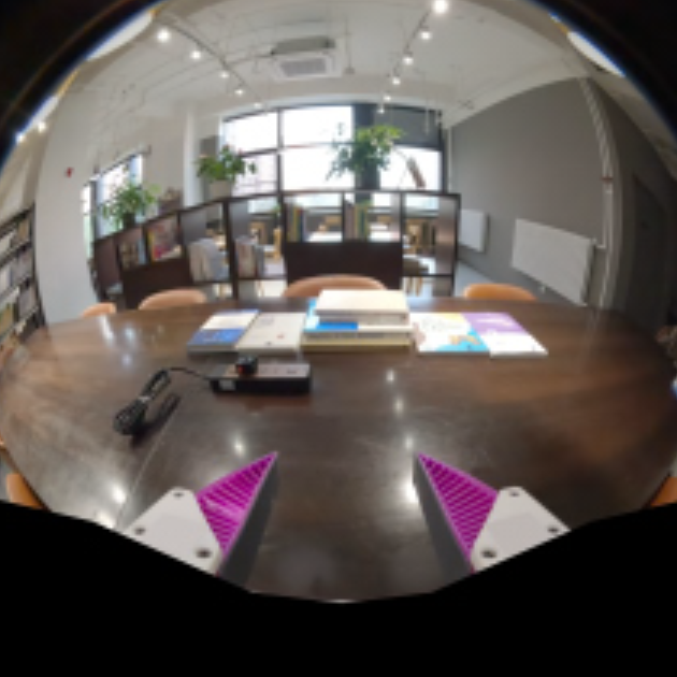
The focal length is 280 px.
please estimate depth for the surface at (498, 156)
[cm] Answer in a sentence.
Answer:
The distance between the lens and the surface at (498, 156) is 319.6 centimeters.
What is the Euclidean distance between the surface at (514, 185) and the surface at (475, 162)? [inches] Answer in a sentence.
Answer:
Taking depth into account, the surface at (514, 185) and the surface at (475, 162) are 53.8 inches apart.
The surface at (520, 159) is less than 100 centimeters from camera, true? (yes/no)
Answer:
No.
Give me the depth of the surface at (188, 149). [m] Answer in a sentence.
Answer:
The surface at (188, 149) sits 4.637 meters from the camera.
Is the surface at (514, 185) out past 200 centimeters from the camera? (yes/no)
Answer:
Yes.
